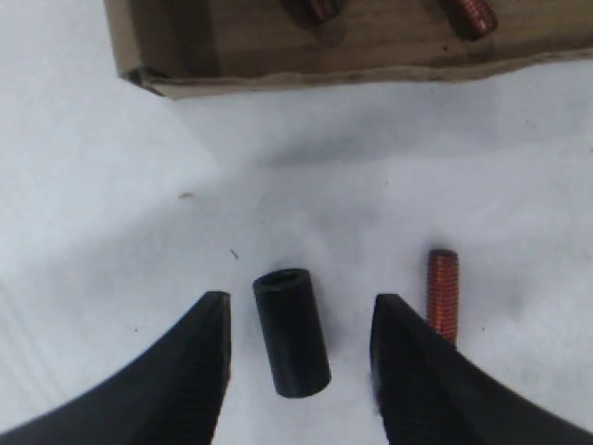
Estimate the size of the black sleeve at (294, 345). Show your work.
True span ~ 3.9 cm
Edge pixels: (279, 270), (305, 397)
Span in the image = sqrt((305 - 279)**2 + (397 - 270)**2) = 130 px
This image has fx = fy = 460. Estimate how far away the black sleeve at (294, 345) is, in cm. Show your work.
Depth = focal length * true span / span in the image = 460 * 3.9 / 130 = 13.8 cm
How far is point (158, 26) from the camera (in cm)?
11.9
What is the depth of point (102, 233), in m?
0.14
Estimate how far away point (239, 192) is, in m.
0.14
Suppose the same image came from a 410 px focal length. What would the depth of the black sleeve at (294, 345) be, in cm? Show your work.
Depth = focal length * true span / span in the image = 410 * 3.9 / 130 = 12.3 cm
